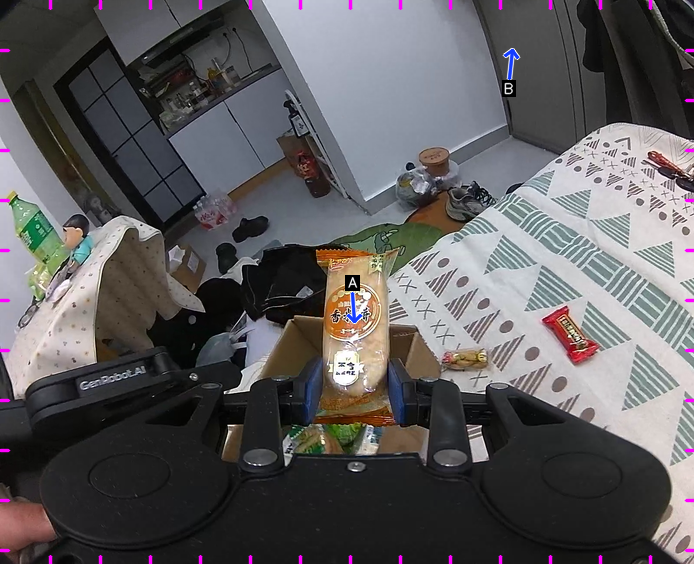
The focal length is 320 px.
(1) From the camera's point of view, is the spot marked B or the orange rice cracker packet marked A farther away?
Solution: the spot marked B
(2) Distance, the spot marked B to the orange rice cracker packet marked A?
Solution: 1577 mm
